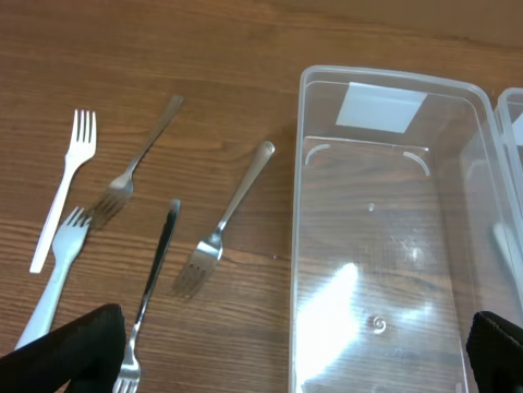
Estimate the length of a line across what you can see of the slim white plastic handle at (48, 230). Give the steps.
Actual span ~ 11.1 cm
Edge pixels: (34, 272), (71, 165)
Span in the image = sqrt((71 - 34)**2 + (272 - 165)**2) = 113 px
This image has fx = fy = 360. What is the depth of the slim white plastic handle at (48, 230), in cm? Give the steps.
Depth = focal length * actual span / span in the image = 360 * 11.1 / 113 = 35.4 cm
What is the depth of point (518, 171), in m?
0.308
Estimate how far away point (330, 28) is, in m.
0.509
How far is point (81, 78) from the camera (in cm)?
41.7
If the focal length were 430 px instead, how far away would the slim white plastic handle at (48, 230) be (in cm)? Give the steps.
Depth = focal length * actual span / span in the image = 430 * 11.1 / 113 = 42.2 cm
